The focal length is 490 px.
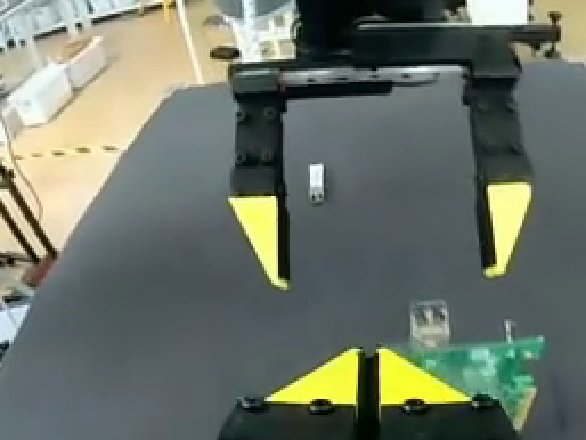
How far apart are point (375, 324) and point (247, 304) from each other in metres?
0.113

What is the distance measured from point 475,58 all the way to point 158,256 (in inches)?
14.97

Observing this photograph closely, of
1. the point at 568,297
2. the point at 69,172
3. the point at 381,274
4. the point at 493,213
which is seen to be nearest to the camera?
the point at 493,213

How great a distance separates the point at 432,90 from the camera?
62.1cm

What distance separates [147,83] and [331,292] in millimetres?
2783

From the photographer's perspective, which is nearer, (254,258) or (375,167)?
(254,258)

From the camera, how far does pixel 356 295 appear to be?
0.399 metres

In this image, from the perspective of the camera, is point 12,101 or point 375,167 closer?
point 375,167

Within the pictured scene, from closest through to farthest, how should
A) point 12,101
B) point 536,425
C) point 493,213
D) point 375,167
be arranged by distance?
point 493,213, point 536,425, point 375,167, point 12,101

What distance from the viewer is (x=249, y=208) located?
0.654ft

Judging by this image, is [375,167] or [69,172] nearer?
[375,167]

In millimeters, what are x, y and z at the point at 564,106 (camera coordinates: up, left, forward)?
(146, -346, 537)

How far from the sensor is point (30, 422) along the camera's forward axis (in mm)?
357

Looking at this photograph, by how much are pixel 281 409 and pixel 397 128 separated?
0.517m

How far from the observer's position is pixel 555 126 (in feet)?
1.672

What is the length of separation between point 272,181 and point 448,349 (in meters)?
0.100

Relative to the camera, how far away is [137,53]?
332.7 centimetres

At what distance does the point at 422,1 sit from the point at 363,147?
0.369m

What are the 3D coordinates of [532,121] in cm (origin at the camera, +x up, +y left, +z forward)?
(11.8, -28.9, 52.5)

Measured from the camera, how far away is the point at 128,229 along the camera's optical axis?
530mm

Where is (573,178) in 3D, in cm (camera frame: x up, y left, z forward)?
(4.0, -28.9, 43.8)

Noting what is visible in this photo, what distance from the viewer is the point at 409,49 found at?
0.203 meters

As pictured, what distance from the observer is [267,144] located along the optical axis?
20.9cm
